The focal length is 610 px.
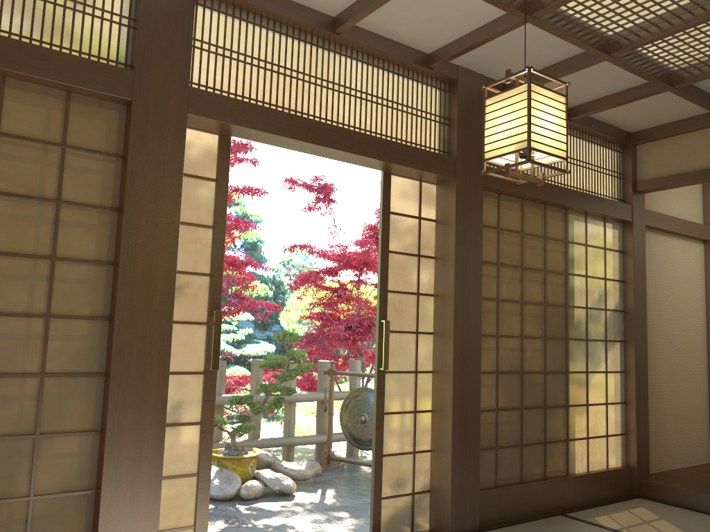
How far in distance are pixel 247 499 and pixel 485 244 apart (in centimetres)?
265

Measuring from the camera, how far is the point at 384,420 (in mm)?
3753

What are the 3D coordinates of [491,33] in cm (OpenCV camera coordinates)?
(77, -132, 348)

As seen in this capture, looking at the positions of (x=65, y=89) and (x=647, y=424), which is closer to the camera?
(x=65, y=89)

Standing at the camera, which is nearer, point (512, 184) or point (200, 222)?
point (200, 222)

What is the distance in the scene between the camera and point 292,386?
249 inches

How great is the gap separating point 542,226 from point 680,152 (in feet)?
4.61

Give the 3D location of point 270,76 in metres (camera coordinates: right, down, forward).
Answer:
(-0.46, -1.03, 3.34)

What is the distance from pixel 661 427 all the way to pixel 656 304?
1.06m

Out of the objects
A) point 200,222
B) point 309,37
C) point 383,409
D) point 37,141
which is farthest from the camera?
point 383,409

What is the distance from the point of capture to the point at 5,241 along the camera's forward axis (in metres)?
2.55

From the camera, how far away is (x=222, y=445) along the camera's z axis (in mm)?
5729

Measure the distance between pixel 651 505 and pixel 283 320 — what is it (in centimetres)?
652

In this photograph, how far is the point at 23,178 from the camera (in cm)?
261

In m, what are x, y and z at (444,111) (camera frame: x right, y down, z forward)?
(0.60, -1.03, 4.09)

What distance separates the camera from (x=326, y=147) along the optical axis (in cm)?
342

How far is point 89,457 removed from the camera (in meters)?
2.68

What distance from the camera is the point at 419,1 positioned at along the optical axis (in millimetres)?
3311

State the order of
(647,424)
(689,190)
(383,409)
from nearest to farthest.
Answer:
1. (383,409)
2. (647,424)
3. (689,190)

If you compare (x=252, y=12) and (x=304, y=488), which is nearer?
(x=252, y=12)

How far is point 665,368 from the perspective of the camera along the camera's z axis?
5401 millimetres

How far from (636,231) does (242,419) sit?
3768 millimetres

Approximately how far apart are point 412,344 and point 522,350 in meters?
0.92
